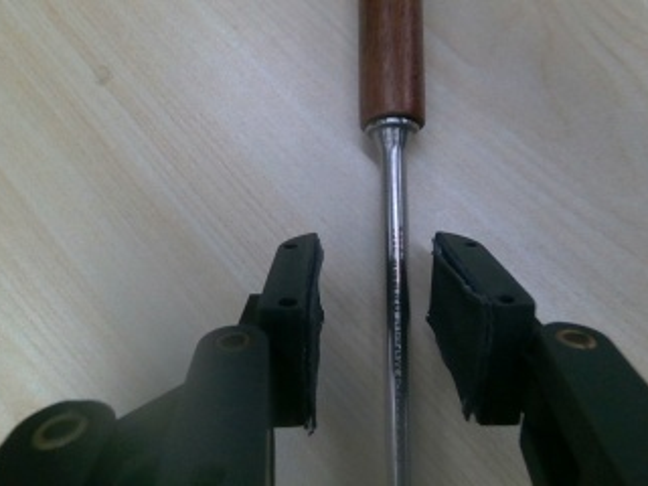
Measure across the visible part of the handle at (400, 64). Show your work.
Physical span ≈ 1.5 cm
Opposite edges: (361, 64), (422, 64)
Span in pixels = 422 - 361 = 61 px
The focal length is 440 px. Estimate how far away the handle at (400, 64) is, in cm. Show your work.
Depth = focal length · physical span / span in pixels = 440 · 1.5 / 61 = 10.8 cm
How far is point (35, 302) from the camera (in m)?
0.126
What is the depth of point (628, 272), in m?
0.114
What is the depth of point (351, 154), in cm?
12.4
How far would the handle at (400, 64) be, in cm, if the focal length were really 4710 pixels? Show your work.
Depth = focal length · physical span / span in pixels = 4710 · 1.5 / 61 = 115.8 cm
